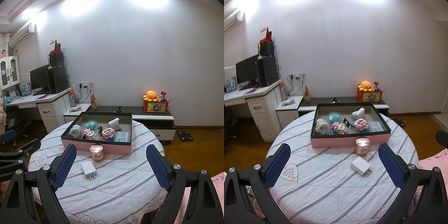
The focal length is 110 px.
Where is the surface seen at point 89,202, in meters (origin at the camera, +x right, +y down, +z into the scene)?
(-0.060, 0.236, 0.197)

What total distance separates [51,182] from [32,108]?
267.5 cm

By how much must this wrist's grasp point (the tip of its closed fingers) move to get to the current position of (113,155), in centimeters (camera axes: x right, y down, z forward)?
(0.8, 11.3, 23.8)

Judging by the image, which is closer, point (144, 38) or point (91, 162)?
point (91, 162)

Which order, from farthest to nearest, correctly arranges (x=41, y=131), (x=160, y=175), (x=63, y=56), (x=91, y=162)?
(x=41, y=131), (x=63, y=56), (x=91, y=162), (x=160, y=175)

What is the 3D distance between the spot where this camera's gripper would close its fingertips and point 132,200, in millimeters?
206

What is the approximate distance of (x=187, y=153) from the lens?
3.586ft

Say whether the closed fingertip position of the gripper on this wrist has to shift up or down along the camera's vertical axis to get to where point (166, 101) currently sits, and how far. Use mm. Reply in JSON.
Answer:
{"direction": "up", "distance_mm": 190}

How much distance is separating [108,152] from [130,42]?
1416mm

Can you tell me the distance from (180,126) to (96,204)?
189.2cm

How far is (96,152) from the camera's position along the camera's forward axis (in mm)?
325

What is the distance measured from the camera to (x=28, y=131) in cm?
176.8

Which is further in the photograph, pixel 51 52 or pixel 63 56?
pixel 63 56

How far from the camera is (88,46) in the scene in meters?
1.312

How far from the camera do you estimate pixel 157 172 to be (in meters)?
0.079

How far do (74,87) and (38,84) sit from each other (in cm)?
69.6

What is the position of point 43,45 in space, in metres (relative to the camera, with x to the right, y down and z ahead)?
(-1.217, -1.221, 1.341)

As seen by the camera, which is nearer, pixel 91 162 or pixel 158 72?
pixel 91 162

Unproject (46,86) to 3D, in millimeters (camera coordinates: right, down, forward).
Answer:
(-1070, -438, 1471)

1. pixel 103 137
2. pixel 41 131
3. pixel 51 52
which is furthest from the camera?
pixel 41 131

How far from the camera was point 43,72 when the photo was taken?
1.386 meters

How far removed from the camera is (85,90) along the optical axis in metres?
1.596

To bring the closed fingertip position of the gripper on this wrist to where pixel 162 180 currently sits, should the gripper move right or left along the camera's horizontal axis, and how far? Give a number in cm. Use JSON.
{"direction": "right", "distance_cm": 4.2}

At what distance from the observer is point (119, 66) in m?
1.387

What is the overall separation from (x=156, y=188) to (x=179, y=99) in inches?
62.32

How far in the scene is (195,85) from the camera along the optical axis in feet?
4.196

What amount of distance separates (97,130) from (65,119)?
107.6 cm
